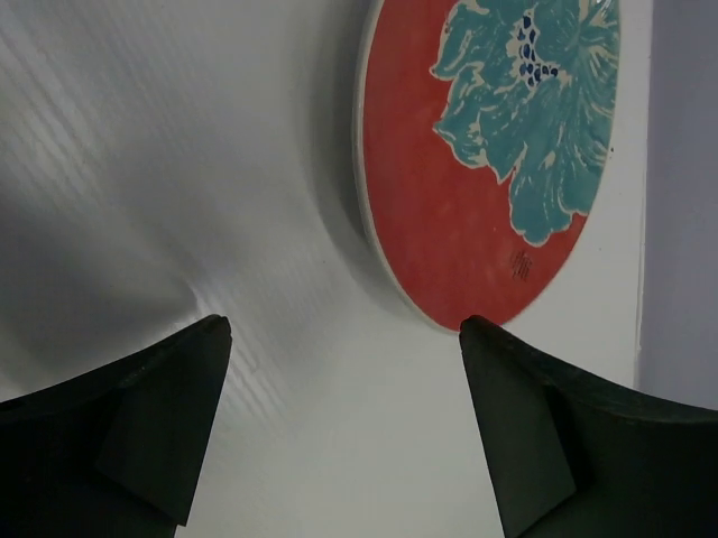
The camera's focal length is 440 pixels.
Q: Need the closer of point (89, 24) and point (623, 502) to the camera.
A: Point (623, 502)
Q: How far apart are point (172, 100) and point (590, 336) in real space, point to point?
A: 42.0cm
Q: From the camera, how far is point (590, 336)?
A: 42.4cm
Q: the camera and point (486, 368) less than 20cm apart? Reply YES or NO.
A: YES
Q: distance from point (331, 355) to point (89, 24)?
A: 14.7cm
